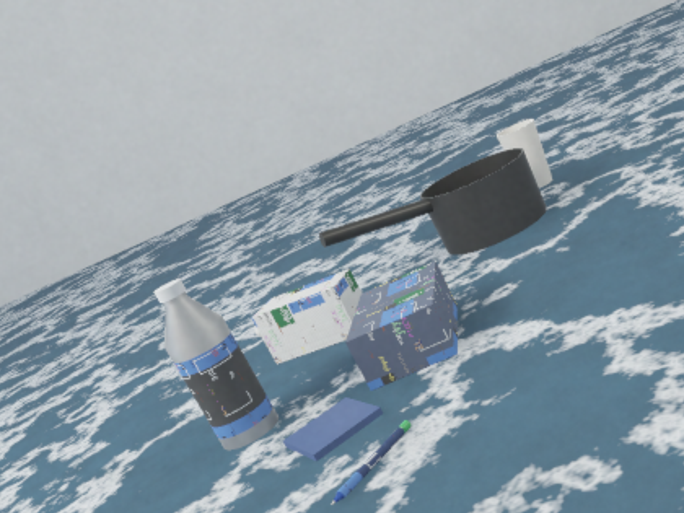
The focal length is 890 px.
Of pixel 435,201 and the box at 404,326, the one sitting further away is pixel 435,201.
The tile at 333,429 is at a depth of 884mm.
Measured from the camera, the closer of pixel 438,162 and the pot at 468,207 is the pot at 468,207.
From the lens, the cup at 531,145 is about 1437mm away.
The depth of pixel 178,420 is 1195mm.
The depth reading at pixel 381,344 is 936mm.
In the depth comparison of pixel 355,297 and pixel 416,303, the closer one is pixel 416,303.
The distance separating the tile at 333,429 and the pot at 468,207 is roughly 478mm.
